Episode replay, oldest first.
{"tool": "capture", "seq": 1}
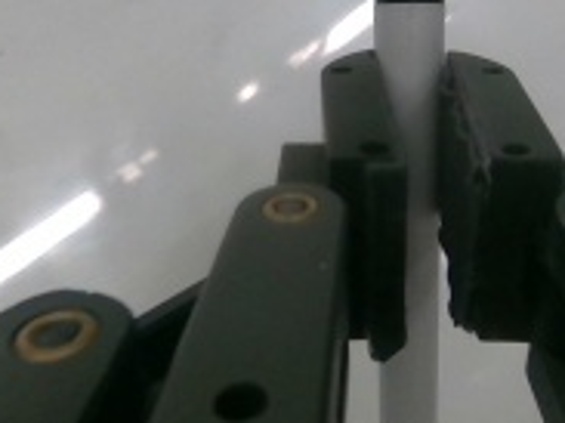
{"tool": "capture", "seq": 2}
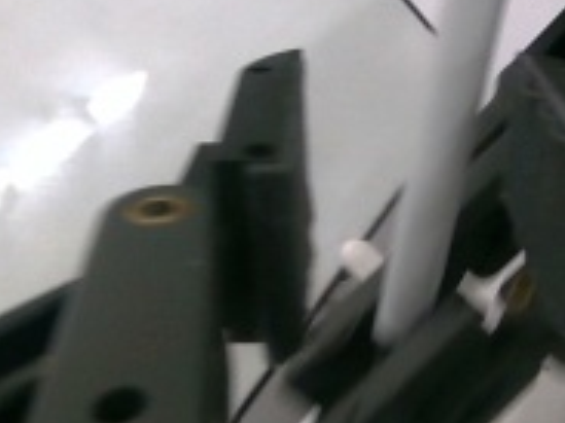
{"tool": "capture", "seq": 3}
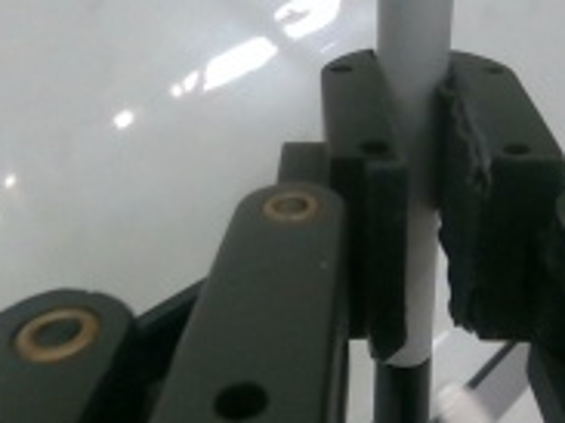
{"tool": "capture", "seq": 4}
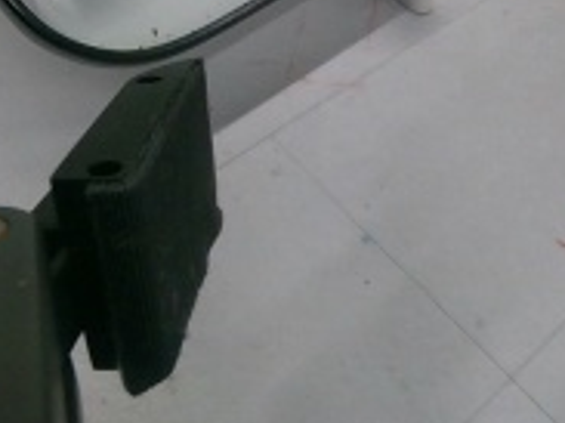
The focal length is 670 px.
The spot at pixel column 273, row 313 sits 167 mm from the camera.
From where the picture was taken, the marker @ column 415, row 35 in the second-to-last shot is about 99 mm away.
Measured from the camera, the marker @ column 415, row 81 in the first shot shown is 106 mm away.
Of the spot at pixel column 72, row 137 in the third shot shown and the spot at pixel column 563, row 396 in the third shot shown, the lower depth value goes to the spot at pixel column 563, row 396 in the third shot shown.
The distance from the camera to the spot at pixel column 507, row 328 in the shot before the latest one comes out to 90 mm.
